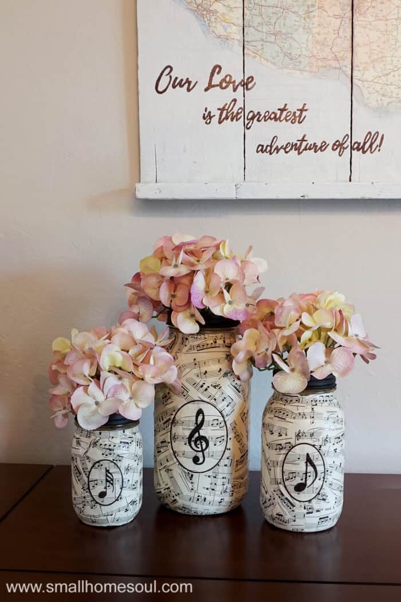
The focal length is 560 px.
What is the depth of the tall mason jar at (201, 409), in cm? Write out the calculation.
Edge pixels: (201, 328), (201, 515)
Actual size ≈ 27.1 cm
Size in pixels = 515 − 328 = 187 px
Distance = focal length × actual size ÷ size in pixels = 560 × 27.1 ÷ 187 = 81.2 cm
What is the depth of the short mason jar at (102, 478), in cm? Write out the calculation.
Edge pixels: (112, 415), (112, 527)
Actual size ≈ 15.4 cm
Size in pixels = 527 − 415 = 112 px
Distance = focal length × actual size ÷ size in pixels = 560 × 15.4 ÷ 112 = 77.0 cm
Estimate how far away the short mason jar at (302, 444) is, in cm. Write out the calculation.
Edge pixels: (312, 376), (308, 532)
Actual size ≈ 21.3 cm
Size in pixels = √((312 − 308)² + (532 − 376)²) = 156 px
Distance = focal length × actual size ÷ size in pixels = 560 × 21.3 ÷ 156 = 76.5 cm
